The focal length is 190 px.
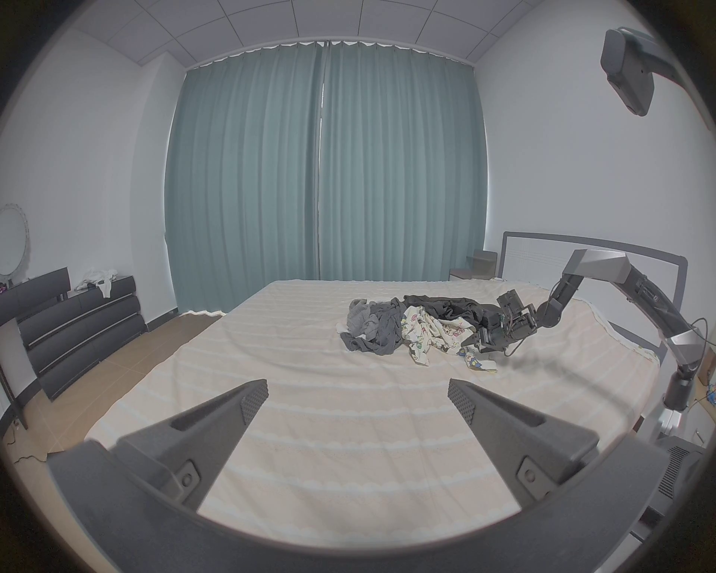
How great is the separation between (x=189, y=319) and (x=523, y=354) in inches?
102.17

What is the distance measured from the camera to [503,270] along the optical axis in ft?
4.80

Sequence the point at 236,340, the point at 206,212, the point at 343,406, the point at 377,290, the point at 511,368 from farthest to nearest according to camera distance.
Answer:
the point at 206,212, the point at 377,290, the point at 236,340, the point at 511,368, the point at 343,406

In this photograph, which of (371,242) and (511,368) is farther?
(371,242)

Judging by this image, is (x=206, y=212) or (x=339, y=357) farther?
(x=206, y=212)

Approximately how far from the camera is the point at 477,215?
1713mm

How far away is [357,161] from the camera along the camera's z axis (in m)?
1.49

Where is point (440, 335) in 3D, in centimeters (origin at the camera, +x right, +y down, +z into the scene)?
(28.2, 16.5, 61.0)

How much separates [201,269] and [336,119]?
75.96 inches

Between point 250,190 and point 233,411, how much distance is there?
191.5cm

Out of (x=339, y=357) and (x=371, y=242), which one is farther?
(x=371, y=242)

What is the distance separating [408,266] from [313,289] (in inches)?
37.38

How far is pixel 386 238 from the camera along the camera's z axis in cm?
168.4

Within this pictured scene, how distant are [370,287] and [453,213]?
1.18 m

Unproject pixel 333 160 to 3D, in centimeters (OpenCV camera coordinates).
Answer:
(-20.4, -108.1, 147.2)

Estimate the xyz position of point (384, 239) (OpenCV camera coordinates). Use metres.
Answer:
(0.239, -0.421, 1.683)

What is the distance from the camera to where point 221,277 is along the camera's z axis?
168.2cm

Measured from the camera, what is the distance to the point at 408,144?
1476 mm

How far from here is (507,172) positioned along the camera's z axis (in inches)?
51.05

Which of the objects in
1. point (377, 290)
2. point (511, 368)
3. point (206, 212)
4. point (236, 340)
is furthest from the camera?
point (206, 212)

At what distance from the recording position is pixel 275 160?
1.43 metres

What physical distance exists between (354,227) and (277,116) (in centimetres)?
127.8

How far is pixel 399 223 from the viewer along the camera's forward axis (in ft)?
5.43
